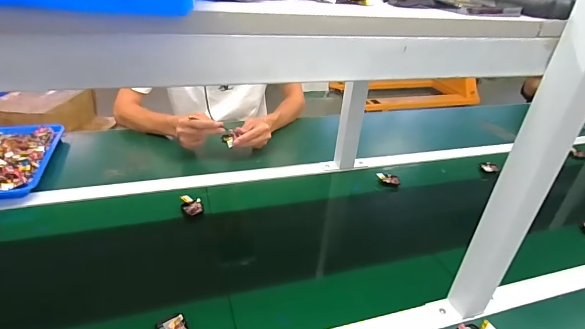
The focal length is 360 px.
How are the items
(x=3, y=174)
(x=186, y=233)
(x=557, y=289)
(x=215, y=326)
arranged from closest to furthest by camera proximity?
(x=215, y=326) → (x=3, y=174) → (x=186, y=233) → (x=557, y=289)

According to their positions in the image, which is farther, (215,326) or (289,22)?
(215,326)

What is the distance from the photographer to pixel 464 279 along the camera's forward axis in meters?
0.53

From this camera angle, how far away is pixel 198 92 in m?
1.05

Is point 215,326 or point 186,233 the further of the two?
point 186,233

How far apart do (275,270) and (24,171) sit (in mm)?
666

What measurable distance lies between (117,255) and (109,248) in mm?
22

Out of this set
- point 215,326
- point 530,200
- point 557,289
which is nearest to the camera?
point 530,200

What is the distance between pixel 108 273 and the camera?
693 millimetres

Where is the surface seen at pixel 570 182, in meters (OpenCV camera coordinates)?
(0.895, 0.058, 1.171)

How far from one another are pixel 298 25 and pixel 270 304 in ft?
1.41

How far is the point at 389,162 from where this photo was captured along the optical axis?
0.87m

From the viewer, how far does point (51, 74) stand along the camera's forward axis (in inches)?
9.25

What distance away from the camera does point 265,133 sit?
0.89 metres

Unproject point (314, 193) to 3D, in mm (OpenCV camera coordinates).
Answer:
(57, 75, 950)

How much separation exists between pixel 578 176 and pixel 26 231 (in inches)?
58.16

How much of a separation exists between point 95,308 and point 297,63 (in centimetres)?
62.1

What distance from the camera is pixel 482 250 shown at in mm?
492

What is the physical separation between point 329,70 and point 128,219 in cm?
58.3

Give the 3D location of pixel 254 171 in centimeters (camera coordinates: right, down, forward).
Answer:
(-9.5, 1.9, 90.2)

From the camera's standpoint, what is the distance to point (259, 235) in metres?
1.06

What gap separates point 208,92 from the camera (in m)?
1.05

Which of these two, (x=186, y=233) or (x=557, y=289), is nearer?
(x=186, y=233)
